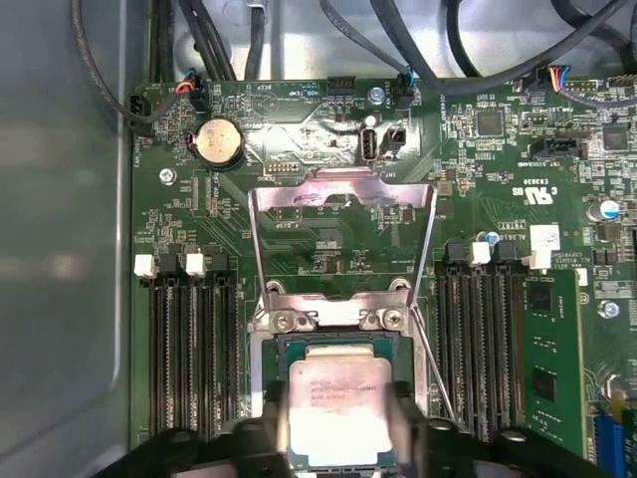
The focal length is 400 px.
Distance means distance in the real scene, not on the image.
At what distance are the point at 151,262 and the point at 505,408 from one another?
159mm

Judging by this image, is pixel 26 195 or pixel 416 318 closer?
pixel 26 195

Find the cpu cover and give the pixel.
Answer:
[343, 192]

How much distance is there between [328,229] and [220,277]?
5.1 cm

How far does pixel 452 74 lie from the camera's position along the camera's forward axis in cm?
19.3

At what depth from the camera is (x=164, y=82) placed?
0.634 feet

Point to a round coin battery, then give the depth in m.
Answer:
(217, 142), 0.172 m

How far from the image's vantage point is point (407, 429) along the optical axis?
11.4 centimetres

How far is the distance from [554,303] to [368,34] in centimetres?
15.0

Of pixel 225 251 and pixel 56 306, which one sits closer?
pixel 56 306

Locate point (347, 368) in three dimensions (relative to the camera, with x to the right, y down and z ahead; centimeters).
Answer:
(1.3, 5.2, 16.2)

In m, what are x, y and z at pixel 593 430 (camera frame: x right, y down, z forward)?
(0.121, 0.082, 0.170)

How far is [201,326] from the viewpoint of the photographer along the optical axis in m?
0.169

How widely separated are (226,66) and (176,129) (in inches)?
1.66

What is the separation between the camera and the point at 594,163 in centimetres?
17.8

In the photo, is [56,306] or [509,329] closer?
[56,306]

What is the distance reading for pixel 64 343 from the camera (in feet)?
0.428

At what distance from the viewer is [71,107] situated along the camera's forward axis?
0.137 meters

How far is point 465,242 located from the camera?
0.175 metres
